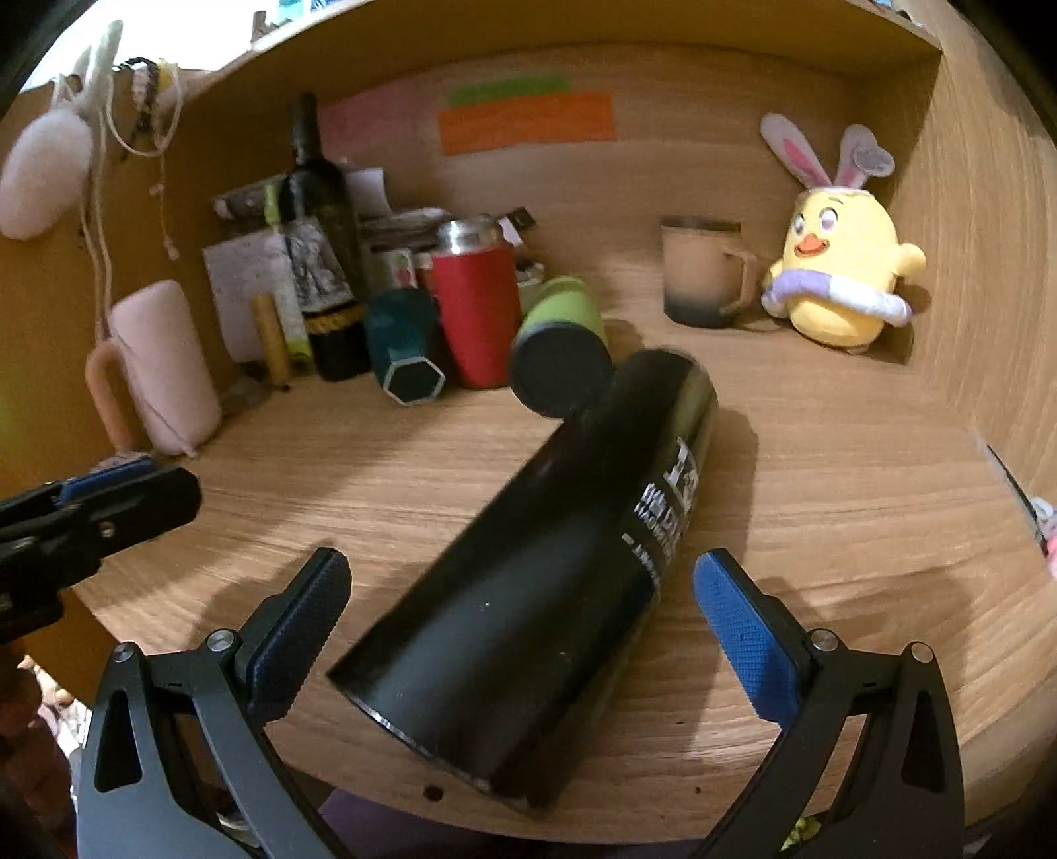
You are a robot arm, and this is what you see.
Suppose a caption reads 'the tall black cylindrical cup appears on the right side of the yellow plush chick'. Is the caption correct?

No

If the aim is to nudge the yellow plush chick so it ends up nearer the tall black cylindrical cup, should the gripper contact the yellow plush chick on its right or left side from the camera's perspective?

Right

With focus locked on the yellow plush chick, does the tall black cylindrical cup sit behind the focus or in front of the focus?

In front of the focus

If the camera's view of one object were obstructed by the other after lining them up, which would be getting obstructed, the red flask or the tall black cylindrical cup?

The red flask

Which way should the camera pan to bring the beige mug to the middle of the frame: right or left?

Right

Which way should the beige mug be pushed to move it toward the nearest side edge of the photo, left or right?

Right

